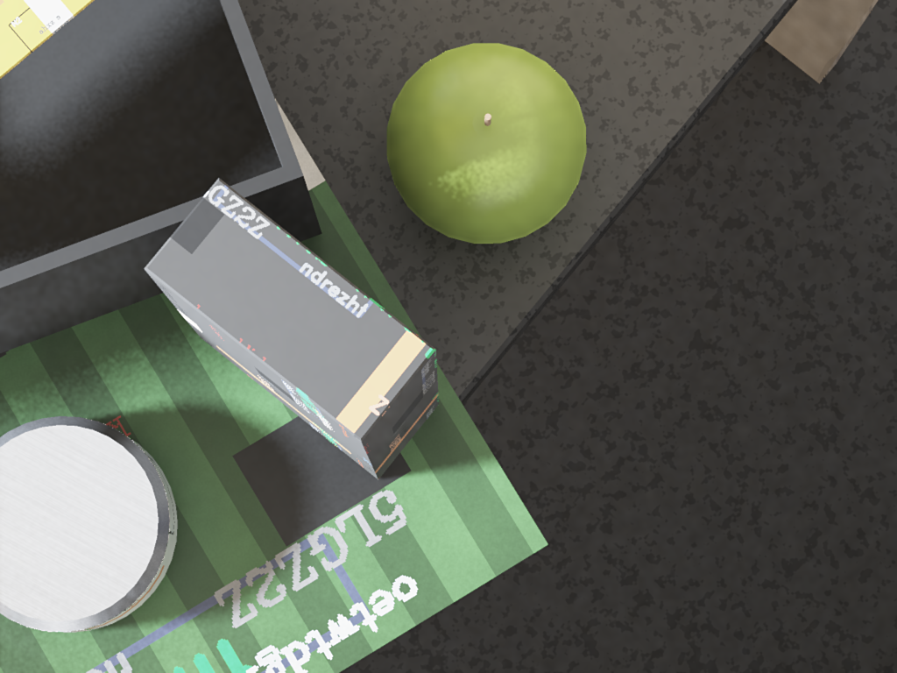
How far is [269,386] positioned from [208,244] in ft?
0.44

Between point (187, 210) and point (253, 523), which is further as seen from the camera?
point (253, 523)

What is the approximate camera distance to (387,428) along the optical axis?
0.82m

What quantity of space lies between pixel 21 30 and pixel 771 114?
89.1 cm

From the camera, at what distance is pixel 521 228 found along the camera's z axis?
912 millimetres

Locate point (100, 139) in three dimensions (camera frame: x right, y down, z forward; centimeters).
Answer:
(-14.5, -8.2, 96.1)

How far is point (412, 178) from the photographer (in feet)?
2.97

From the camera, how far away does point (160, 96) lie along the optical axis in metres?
0.96

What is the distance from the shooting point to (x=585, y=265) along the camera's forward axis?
165.2 cm

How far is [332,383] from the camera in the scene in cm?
77.0

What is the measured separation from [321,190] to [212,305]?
19.6cm

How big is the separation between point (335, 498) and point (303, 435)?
2.9 cm

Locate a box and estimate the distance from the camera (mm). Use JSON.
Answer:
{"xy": [299, 328], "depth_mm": 772}

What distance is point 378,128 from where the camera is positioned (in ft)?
3.17

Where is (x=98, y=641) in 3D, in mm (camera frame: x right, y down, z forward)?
(-142, 123, 937)

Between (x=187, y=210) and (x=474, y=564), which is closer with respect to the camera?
(x=187, y=210)

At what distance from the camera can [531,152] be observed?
892 mm

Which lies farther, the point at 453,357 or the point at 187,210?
the point at 453,357
